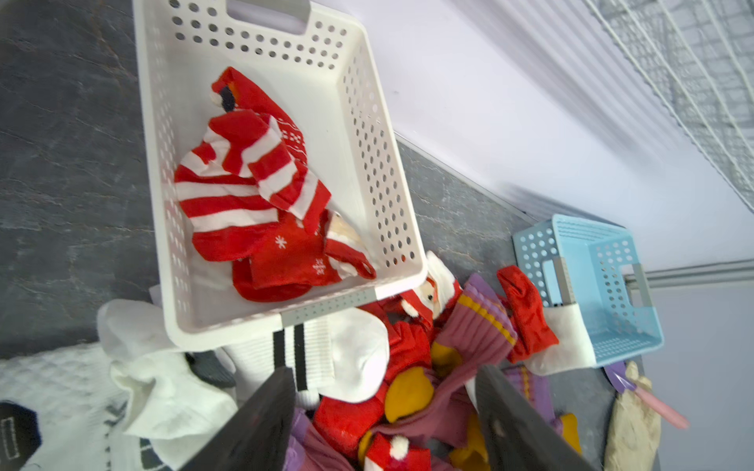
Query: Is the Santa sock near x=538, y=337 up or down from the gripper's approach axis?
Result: down
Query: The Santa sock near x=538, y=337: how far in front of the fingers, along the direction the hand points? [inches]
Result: 7.8 in
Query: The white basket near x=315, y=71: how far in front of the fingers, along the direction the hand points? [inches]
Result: 13.1 in
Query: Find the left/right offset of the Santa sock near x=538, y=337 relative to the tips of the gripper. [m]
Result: 0.215 m to the right
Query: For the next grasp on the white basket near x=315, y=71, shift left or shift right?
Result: left
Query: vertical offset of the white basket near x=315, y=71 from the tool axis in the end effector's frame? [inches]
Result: 4.2 in up
